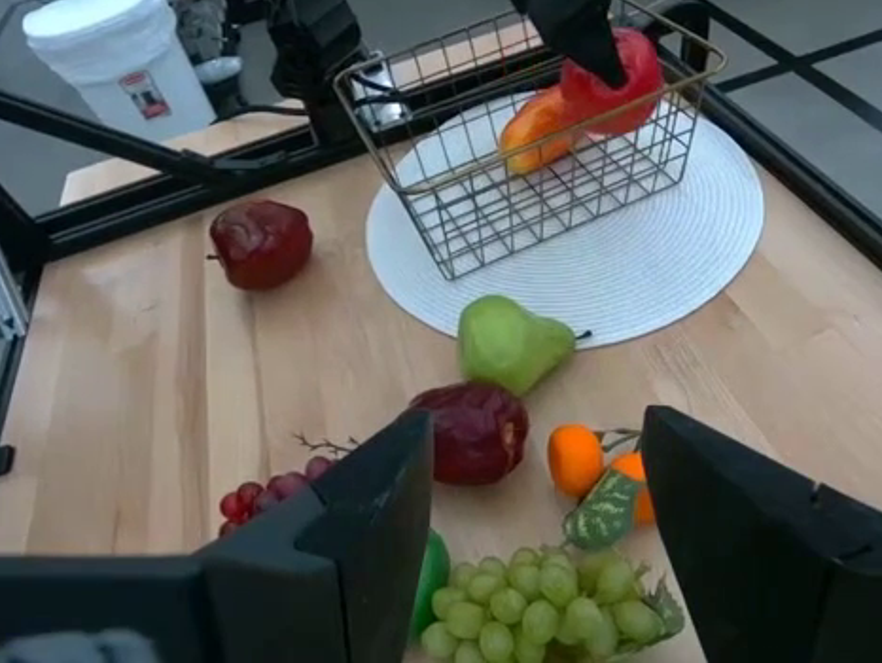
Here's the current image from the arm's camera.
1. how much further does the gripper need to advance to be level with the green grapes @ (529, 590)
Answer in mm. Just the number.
152
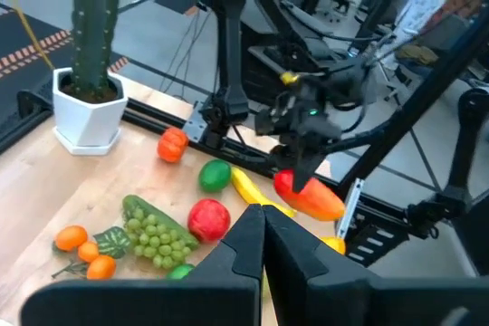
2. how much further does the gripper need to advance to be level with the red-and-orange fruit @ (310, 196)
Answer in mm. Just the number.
313
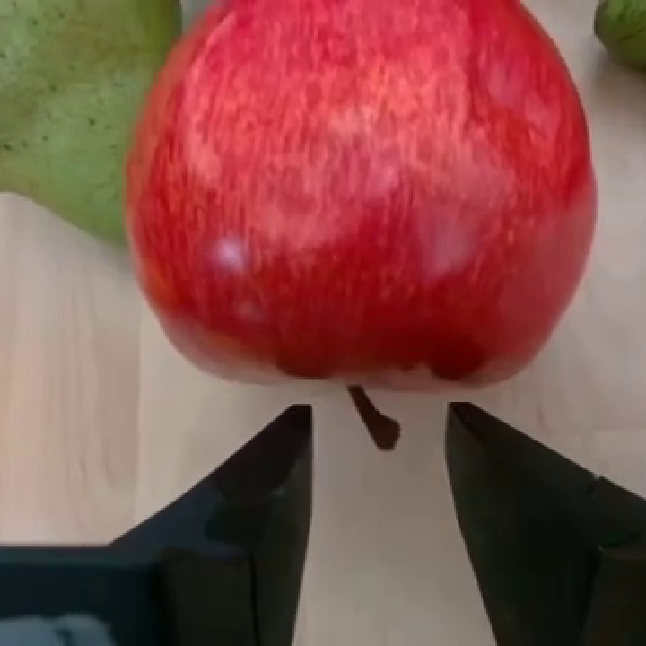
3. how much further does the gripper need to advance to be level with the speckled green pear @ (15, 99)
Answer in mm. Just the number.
35
